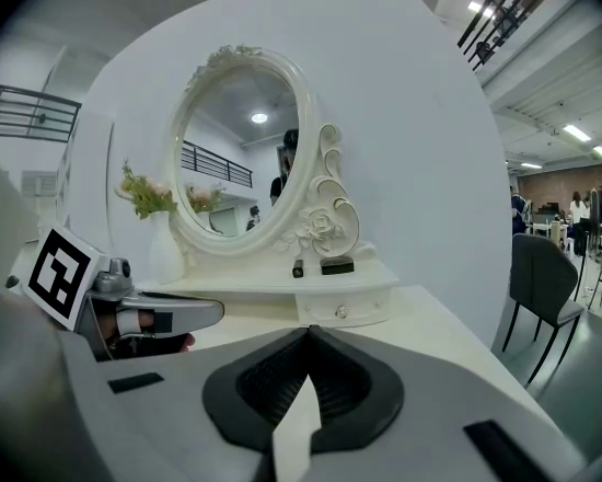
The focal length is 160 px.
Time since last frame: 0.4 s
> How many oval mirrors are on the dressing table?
There is one oval mirror.
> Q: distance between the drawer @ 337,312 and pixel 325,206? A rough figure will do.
The actual distance between the drawer @ 337,312 and pixel 325,206 is close to 23 centimeters.
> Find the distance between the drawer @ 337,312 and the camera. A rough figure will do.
The z-distance from the camera to the drawer @ 337,312 is 27 centimeters.
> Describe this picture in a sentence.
A gripper is held in front of a white dressing table with an ornate oval mirror and a vase of flowers, with a larger room visible off to the right.
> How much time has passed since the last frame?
0.4 s have passed since the last frame.
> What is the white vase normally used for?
Holding flowers
